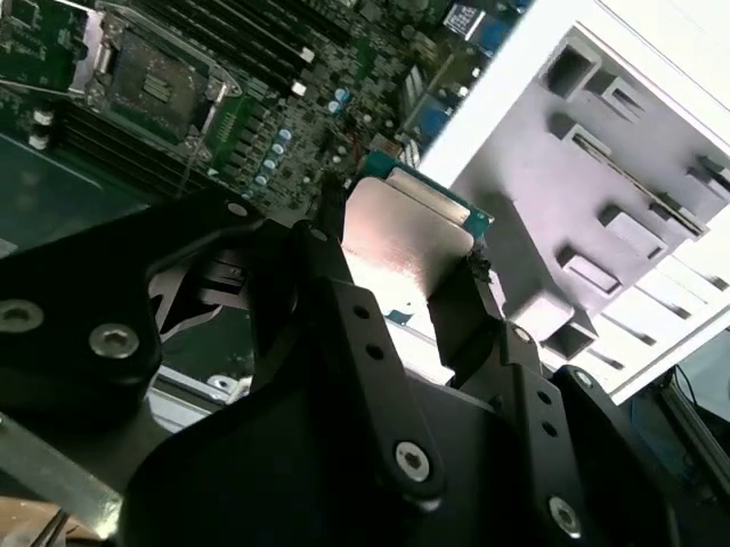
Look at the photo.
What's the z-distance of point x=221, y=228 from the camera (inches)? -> It's 3.9 in away.
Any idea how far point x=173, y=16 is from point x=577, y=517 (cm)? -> I get 34.0 cm.
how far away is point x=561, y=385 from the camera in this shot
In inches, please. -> It's about 4.2 in away.
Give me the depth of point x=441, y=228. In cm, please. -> Estimated at 14.1 cm.
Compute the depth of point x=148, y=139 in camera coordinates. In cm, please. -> That's 33.6 cm.
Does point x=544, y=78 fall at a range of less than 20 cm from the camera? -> No.
